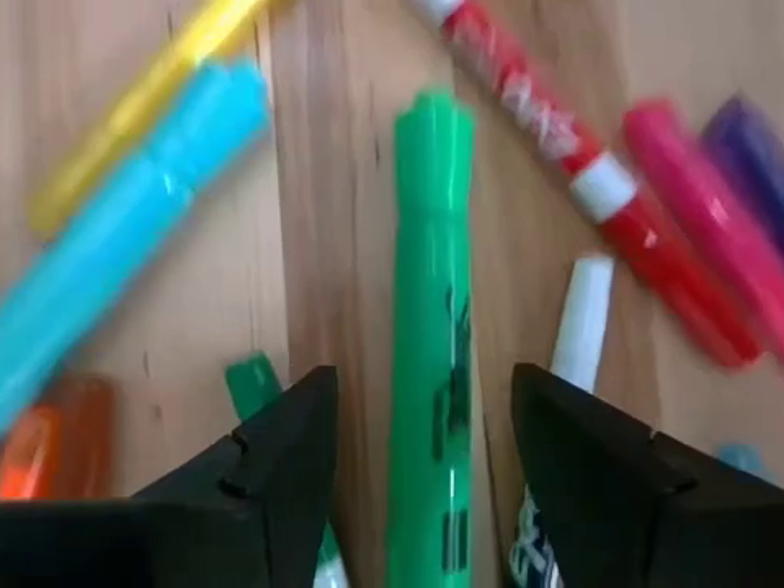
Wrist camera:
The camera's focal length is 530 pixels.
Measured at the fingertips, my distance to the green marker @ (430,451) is 0.5 in.
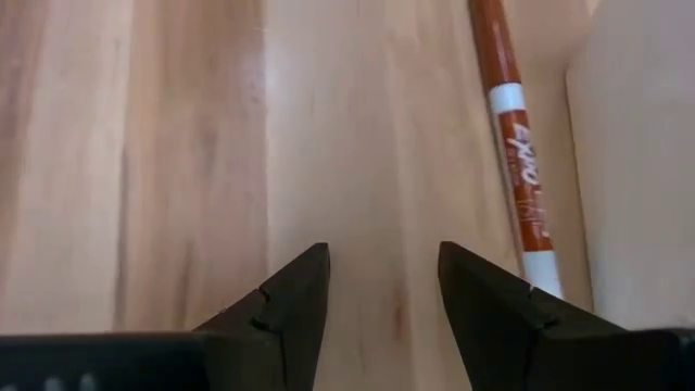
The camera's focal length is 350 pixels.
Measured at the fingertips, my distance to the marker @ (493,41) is 3.3 in.
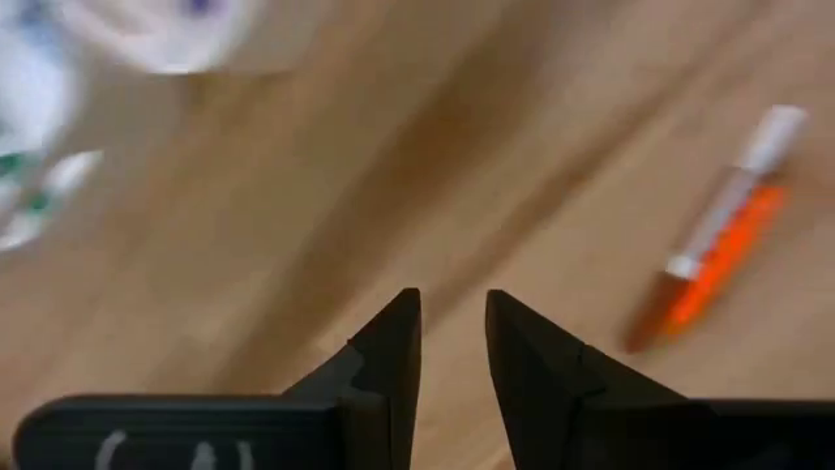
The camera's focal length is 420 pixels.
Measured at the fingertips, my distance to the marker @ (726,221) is 7.1 in.
